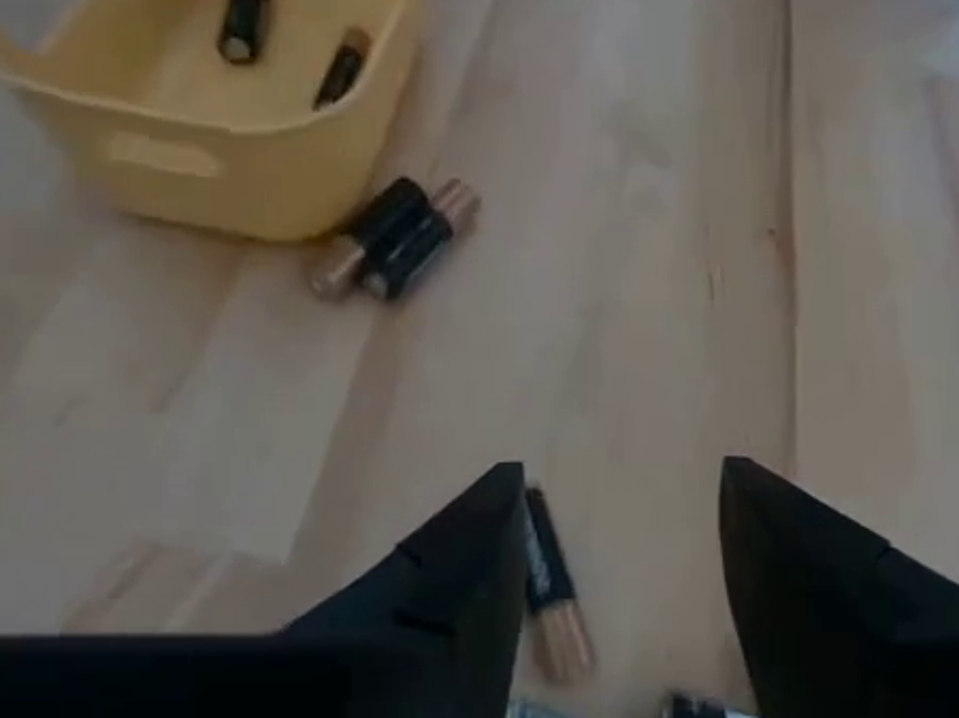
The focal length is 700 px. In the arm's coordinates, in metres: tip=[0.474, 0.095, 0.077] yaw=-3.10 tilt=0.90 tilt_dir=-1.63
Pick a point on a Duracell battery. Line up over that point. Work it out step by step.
Duracell battery: pixel (553, 610)
Where the gripper would land: (549, 600)
Gap right in the image ≈ 0.001 m
Gap up in the image ≈ -0.003 m
Image right, in the arm's axes = (cos(yaw), sin(yaw)) = (cos(-3.10), sin(-3.10)) = (-0.999, -0.042)
Image up, in the arm's axes = (-sin(yaw), cos(yaw)) = (0.042, -0.999)
Move = gap right × image right + gap up × image up = 0.001 × (-0.999, -0.042) + (-0.003) × (0.042, -0.999) = (-0.001, 0.003) m
Goal = tip + move = (0.474, 0.095) + (-0.001, 0.003) = (0.473, 0.098) m
Length of the move = √((-0.001)² + 0.003²) = 0.003 m
Lined up before moving (within 0.02 m)? 0.003 < 0.02, so yes
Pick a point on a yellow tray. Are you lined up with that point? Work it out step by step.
Yellow tray: pixel (199, 135)
Where the gripper would land: (549, 600)
Gap right in the image ≈ -0.096 m
Gap up in the image ≈ 0.103 m
Image right, in the arm's axes = (cos(yaw), sin(yaw)) = (cos(-3.10), sin(-3.10)) = (-0.999, -0.042)
Image up, in the arm's axes = (-sin(yaw), cos(yaw)) = (0.042, -0.999)
Move = gap right × image right + gap up × image up = -0.096 × (-0.999, -0.042) + 0.103 × (0.042, -0.999) = (0.100, -0.099) m
Goal = tip + move = (0.474, 0.095) + (0.100, -0.099) = (0.574, -0.004) m
Length of the move = √(0.100² + (-0.099)²) = 0.141 m
Lined up (within 0.02 m)? 0.141 ≥ 0.02, so no
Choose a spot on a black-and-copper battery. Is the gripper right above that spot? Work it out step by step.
Black-and-copper battery: pixel (393, 273)
Where the gripper would land: (549, 600)
Gap right in the image ≈ -0.048 m
Gap up in the image ≈ 0.096 m
Image right, in the arm's axes = (cos(yaw), sin(yaw)) = (cos(-3.10), sin(-3.10)) = (-0.999, -0.042)
Image up, in the arm's axes = (-sin(yaw), cos(yaw)) = (0.042, -0.999)
Move = gap right × image right + gap up × image up = -0.048 × (-0.999, -0.042) + 0.096 × (0.042, -0.999) = (0.052, -0.094) m
Goal = tip + move = (0.474, 0.095) + (0.052, -0.094) = (0.526, 0.001) m
Length of the move = √(0.052² + (-0.094)²) = 0.107 m
Lined up (within 0.02 m)? 0.107 ≥ 0.02, so no
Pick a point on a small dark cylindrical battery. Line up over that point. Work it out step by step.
Small dark cylindrical battery: pixel (250, 18)
Where the gripper would land: (549, 600)
Gap right in the image ≈ -0.114 m
Gap up in the image ≈ 0.209 m
Image right, in the arm's axes = (cos(yaw), sin(yaw)) = (cos(-3.10), sin(-3.10)) = (-0.999, -0.042)
Image up, in the arm's axes = (-sin(yaw), cos(yaw)) = (0.042, -0.999)
Move = gap right × image right + gap up × image up = -0.114 × (-0.999, -0.042) + 0.209 × (0.042, -0.999) = (0.123, -0.204) m
Goal = tip + move = (0.474, 0.095) + (0.123, -0.204) = (0.597, -0.109) m
Length of the move = √(0.123² + (-0.204)²) = 0.238 m
Lined up before moving (within 0.02 m)? 0.238 ≥ 0.02, so no
